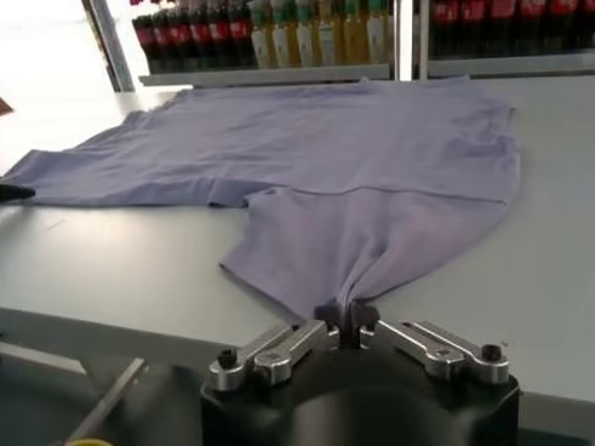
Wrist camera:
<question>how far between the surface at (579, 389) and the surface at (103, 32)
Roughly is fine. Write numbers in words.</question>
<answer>one hundred fifty-seven centimetres</answer>
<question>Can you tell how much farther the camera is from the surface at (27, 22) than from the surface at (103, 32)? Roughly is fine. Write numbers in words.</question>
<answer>ninety-six centimetres</answer>
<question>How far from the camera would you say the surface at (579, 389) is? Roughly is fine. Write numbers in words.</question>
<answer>seventeen centimetres</answer>
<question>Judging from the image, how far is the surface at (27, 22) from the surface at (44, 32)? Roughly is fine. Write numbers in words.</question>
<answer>ten centimetres</answer>
